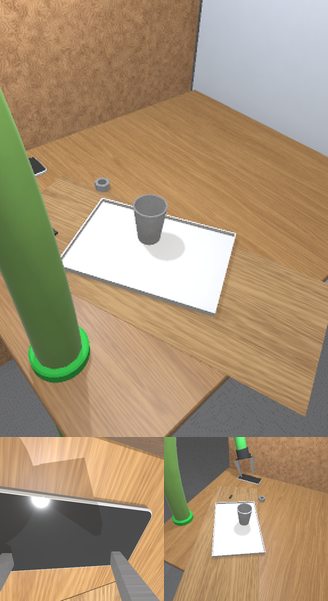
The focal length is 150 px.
1. At what distance from the camera does the spot at (135,440) appear?
The spot at (135,440) sits about 39.2 cm away.
2. At what distance from the camera does the phone near (51,528) appear?
The phone near (51,528) sits about 11.4 cm away.
3. At what distance from the camera does the spot at (8,578) appear?
The spot at (8,578) sits about 13.6 cm away.
4. At what distance from the camera does the spot at (158,471) appear?
The spot at (158,471) sits about 13.1 cm away.
